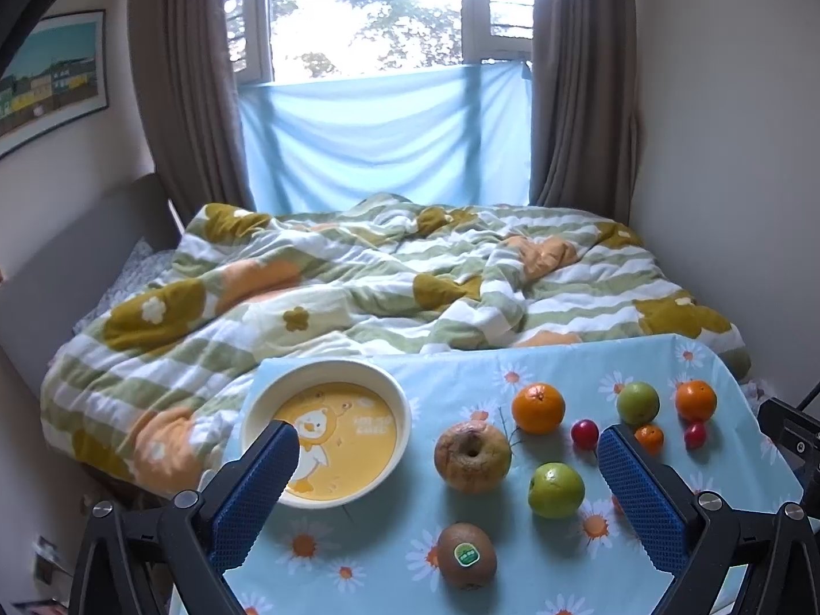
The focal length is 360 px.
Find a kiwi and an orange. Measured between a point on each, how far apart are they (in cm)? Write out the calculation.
Kiwi: pixel (467, 559), depth ≈ 24.1 cm
Orange: pixel (537, 408), depth ≈ 35.2 cm
Gap in the image plane ≈ 12.8 cm
Depth gap = 35.2 - 24.1 = 11.1 cm
Total distance = √(gap in the image plane² + depth gap²) = √(12.8² + 11.1²) = 16.9 cm
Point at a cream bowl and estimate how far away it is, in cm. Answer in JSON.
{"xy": [364, 374], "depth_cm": 41.9}
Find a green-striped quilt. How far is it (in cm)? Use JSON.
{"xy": [546, 266], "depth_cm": 96.8}
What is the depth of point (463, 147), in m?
1.424
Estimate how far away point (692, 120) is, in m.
0.805
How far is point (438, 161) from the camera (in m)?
1.453
